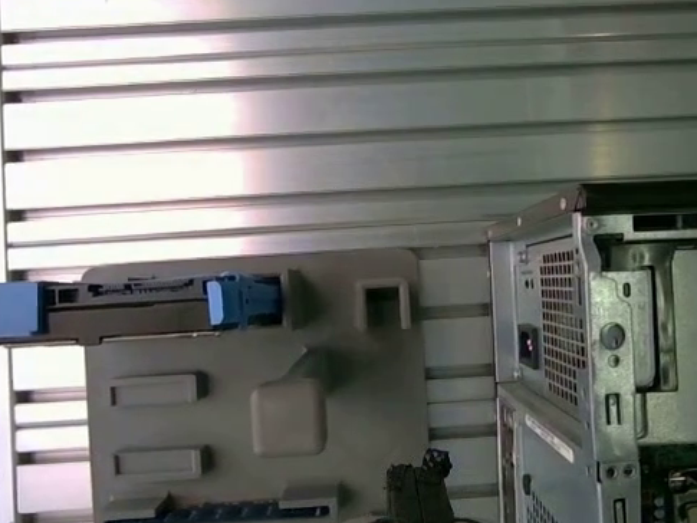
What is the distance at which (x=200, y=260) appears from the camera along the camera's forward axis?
1.233 feet

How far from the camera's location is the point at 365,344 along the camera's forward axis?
36.7cm

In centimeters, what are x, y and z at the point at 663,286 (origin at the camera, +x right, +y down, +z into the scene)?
(11.6, 0.9, 20.1)

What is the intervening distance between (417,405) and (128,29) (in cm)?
31.3

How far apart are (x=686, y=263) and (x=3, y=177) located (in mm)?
402

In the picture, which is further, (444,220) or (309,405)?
(444,220)

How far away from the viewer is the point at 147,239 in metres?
0.380

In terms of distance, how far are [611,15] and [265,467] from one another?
0.378 meters

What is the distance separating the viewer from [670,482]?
0.341 metres

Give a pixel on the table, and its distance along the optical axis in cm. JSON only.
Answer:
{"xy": [282, 88], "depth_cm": 38.0}

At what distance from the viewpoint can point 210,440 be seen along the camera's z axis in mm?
366

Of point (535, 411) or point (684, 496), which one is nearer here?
point (535, 411)

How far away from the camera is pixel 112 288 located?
0.738 ft

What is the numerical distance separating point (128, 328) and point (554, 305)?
199 mm

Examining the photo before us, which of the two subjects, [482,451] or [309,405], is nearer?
[309,405]

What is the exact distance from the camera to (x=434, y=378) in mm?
371

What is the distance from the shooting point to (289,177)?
378 millimetres

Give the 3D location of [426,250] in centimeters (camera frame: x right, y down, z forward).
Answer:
(5.1, -0.7, 37.4)
